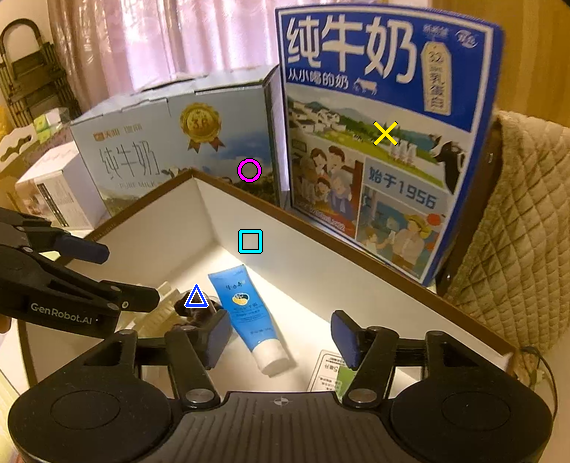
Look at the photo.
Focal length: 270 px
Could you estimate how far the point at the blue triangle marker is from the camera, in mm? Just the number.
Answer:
262
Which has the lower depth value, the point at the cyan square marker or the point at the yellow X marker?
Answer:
point at the yellow X marker
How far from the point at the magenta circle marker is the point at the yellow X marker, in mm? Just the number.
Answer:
151
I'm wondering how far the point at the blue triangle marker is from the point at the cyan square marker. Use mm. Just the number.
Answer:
79
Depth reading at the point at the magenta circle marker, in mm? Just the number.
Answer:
305
